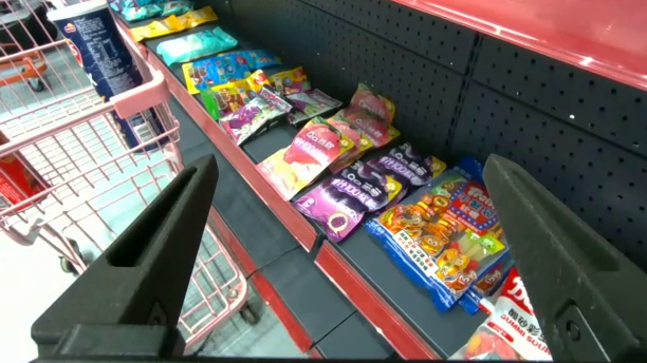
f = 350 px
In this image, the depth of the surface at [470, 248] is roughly 48.5 cm.
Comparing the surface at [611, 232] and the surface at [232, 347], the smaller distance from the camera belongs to the surface at [611, 232].
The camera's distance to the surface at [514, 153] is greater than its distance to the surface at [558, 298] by 46.4 cm.
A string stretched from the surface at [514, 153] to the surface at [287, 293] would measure 64.9 cm.
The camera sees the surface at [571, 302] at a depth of 8.1 cm.
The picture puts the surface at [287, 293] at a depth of 93.0 cm.
